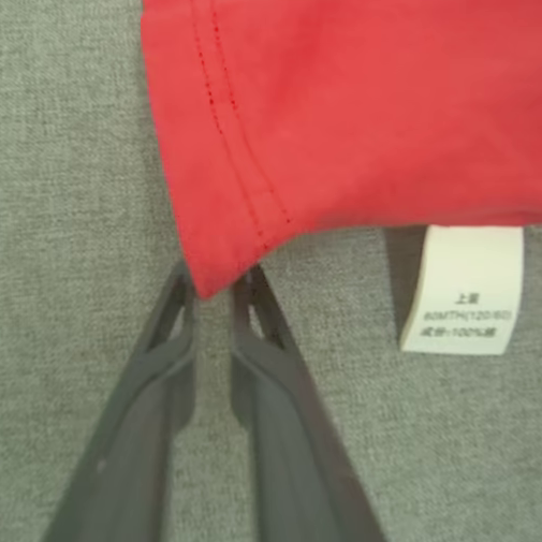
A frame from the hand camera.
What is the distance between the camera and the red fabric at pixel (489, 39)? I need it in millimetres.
133 millimetres
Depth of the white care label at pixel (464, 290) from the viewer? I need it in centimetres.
11.0 centimetres
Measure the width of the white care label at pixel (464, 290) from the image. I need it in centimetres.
2.3 centimetres
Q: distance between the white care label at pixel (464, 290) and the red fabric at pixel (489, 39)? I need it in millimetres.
67 millimetres
